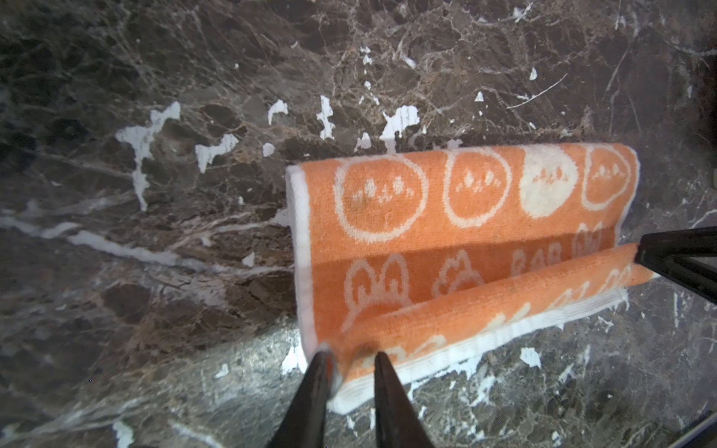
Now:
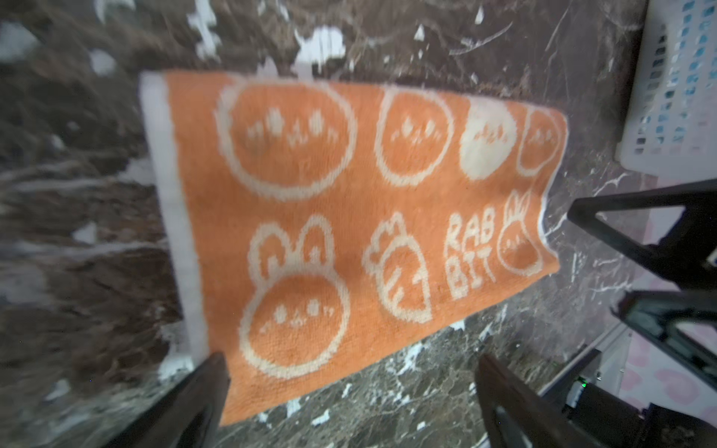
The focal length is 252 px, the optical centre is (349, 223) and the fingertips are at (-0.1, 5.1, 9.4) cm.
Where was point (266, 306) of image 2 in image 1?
[356, 326]
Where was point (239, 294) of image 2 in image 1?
[337, 313]
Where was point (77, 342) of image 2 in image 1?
[236, 336]
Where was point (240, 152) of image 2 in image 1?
[347, 210]
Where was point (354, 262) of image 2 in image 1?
[425, 292]
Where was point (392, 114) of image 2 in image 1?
[455, 171]
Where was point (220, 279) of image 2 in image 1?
[325, 300]
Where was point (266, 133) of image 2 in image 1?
[364, 196]
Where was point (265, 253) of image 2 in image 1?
[356, 283]
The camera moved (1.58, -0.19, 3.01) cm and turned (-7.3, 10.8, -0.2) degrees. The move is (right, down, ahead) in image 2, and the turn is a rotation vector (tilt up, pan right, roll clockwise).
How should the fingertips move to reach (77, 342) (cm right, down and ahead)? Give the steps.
Match in image 1: (236, 336)
Lens distortion: small
With the camera's turn undone = (236, 336) rotated by (7.3, -10.8, 0.2) degrees = (180, 309)
Parallax in x = 180 - 77 = 103 px
Pixels from centre = 180 - 349 = -169 px
Depth = (focal length * move right - pixels from centre * move ahead) / parallax = (252 * 1.58 - (-169) * 3.01) / 103 = (398.16 - (-508.69)) / 103 = 906.85 / 103 = 8.8 cm
Right of the camera: about -9.5 cm
Down from the camera: about 3.9 cm
From the fingertips = (right, down, depth) - fingertips = (-9.5, 3.9, 8.8) - (-0.1, 5.1, 9.4) = (-9.4, -1.2, -0.6) cm
Would closing now pinch that exact spot? no
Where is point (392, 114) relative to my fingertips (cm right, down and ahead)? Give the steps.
Match in image 1: (455, 171)
Lens distortion: small, but non-square pixels can throw off triangulation
Estimated depth: about 10.8 cm
Right of the camera: about 1.9 cm
Down from the camera: about -4.4 cm
From the fingertips = (right, down, depth) - fingertips = (1.9, -4.4, 10.8) - (-0.1, 5.1, 9.4) = (2.0, -9.5, 1.4) cm
Would closing now pinch that exact spot? no
